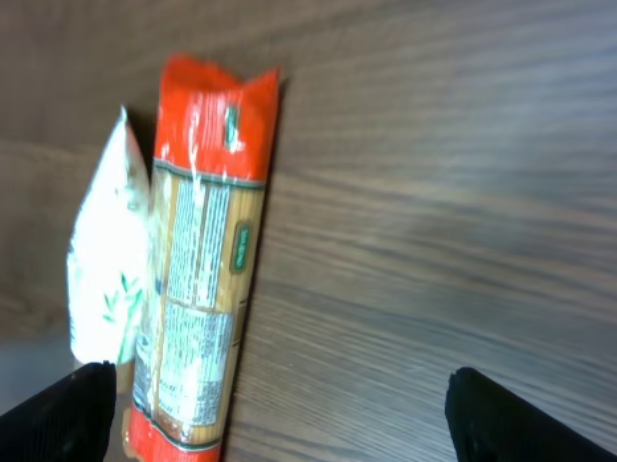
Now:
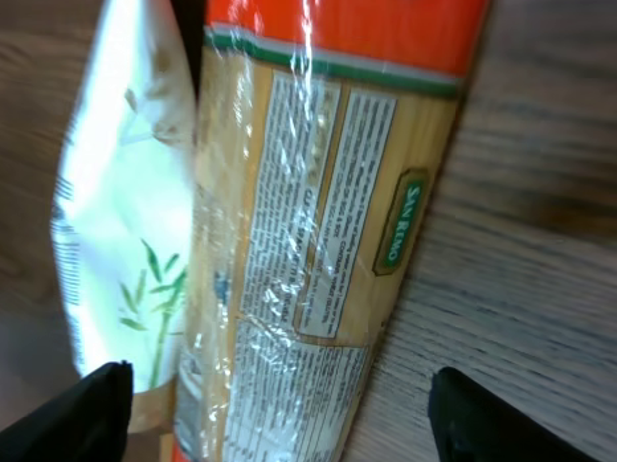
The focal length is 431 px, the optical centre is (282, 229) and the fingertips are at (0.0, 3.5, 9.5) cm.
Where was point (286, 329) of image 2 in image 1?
[189, 304]
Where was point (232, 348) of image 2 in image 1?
[163, 320]
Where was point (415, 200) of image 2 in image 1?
[246, 235]
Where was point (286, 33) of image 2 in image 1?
[184, 163]
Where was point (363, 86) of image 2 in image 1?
[215, 186]
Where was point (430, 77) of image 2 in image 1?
[244, 181]
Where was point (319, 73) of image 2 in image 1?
[197, 181]
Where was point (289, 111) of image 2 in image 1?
[185, 198]
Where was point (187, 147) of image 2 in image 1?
[145, 215]
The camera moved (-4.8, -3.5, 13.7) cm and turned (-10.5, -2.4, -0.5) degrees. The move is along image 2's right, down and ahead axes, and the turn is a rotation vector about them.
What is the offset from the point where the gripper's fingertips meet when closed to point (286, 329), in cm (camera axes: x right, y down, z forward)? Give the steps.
Match in image 1: (189, 304)
Lens distortion: small
Without the rotation = (189, 304) rotated by (10.5, 2.4, 0.5) degrees = (209, 223)
Parallax in y = 223 - 329 = -106 px
Pixels from centre = 223 - 229 = -6 px
Depth = (focal length * move down - pixels from centre * move ahead) / parallax = (431 * (-3.5) - (-6) * 13.7) / (-106) = (-1508.5 - (-82.2)) / (-106) = -1426.3 / (-106) = 13.5 cm
Right of the camera = (x - centre x) * depth / focal length = (286 - 282) * 13.5 / 431 = 0.1 cm
Down from the camera = (y - centre y) * depth / focal length = (329 - 229) * 13.5 / 431 = 3.1 cm
From the fingertips = (right, down, depth) - fingertips = (0.1, 3.1, 13.5) - (0.0, 3.5, 9.5) = (0.1, -0.4, 4.0) cm
Would closing now pinch that exact spot? no
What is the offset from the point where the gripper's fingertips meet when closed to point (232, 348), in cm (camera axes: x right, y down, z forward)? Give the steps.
Match in image 1: (163, 320)
Lens distortion: small
Without the rotation = (163, 320) rotated by (10.5, 2.4, 0.5) degrees = (184, 238)
Parallax in y = 238 - 348 = -110 px
Pixels from centre = 238 - 229 = 9 px
Depth = (focal length * move down - pixels from centre * move ahead) / parallax = (431 * (-3.5) - 9 * 13.7) / (-110) = (-1508.5 - 123.3) / (-110) = -1631.8 / (-110) = 14.8 cm
Right of the camera = (x - centre x) * depth / focal length = (232 - 282) * 14.8 / 431 = -1.7 cm
Down from the camera = (y - centre y) * depth / focal length = (348 - 229) * 14.8 / 431 = 4.1 cm
From the fingertips = (right, down, depth) - fingertips = (-1.7, 4.1, 14.8) - (0.0, 3.5, 9.5) = (-1.7, 0.6, 5.3) cm
Would closing now pinch that exact spot? no
